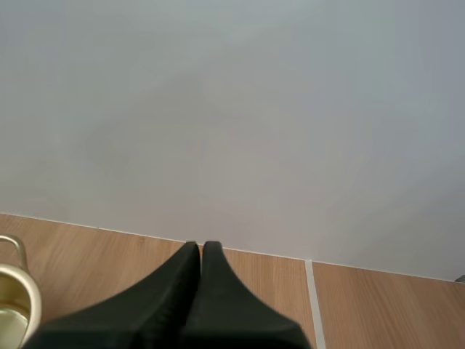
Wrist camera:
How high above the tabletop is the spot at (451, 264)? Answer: 44 mm
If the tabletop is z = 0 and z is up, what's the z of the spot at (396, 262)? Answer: 29 mm
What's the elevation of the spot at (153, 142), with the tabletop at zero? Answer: 191 mm
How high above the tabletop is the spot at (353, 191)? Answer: 165 mm
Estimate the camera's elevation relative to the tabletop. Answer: 381 mm
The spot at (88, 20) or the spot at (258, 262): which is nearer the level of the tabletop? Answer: the spot at (258, 262)
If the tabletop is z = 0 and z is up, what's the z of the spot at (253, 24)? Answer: 335 mm
